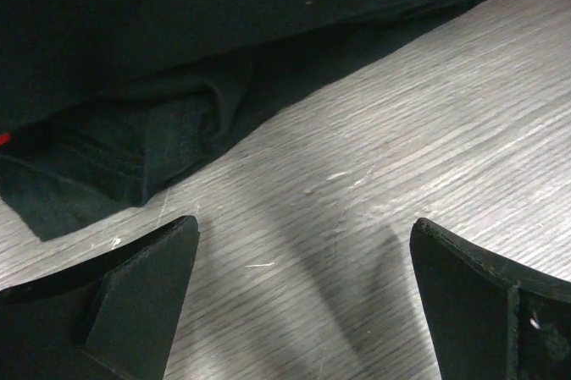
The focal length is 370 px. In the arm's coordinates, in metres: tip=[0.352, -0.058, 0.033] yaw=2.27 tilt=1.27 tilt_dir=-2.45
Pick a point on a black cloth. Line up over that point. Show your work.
Black cloth: pixel (129, 68)
Going straight down, the gripper lands at: (300, 238)
Offset right in the image: about -0.053 m
Offset up in the image: about 0.035 m
Image right, in the arm's axes = (cos(yaw), sin(yaw)) = (cos(2.27), sin(2.27)) = (-0.644, 0.765)
Image up, in the arm's axes = (-sin(yaw), cos(yaw)) = (-0.765, -0.644)
Move = offset right * image right + offset up * image up = -0.053 * (-0.644, 0.765) + 0.035 * (-0.765, -0.644) = (0.007, -0.063) m
Target = tip + move = (0.352, -0.058) + (0.007, -0.063) = (0.359, -0.121) m
Length of the move = sqrt(0.007^2 + (-0.063)^2) = 0.063 m
Lined up already (within 0.02 m)? 0.063 >= 0.02, so no
